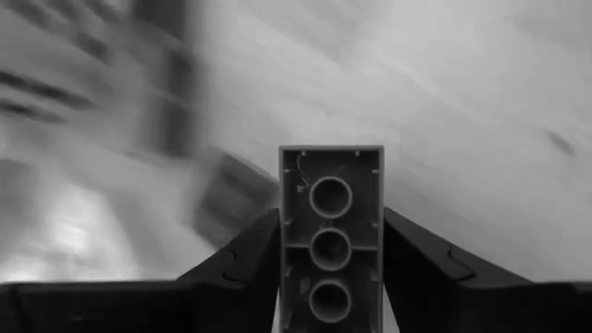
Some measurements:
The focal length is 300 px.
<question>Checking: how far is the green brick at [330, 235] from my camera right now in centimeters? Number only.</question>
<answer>9.1</answer>
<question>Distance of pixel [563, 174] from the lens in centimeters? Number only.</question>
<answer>10.9</answer>
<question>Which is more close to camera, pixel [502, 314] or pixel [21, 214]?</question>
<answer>pixel [502, 314]</answer>
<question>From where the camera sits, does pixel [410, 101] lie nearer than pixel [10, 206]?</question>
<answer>Yes.</answer>
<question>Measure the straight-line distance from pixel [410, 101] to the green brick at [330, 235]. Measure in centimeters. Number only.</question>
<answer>7.5</answer>
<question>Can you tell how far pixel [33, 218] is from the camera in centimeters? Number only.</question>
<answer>20.6</answer>
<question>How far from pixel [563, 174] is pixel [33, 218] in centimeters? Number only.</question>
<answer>30.2</answer>
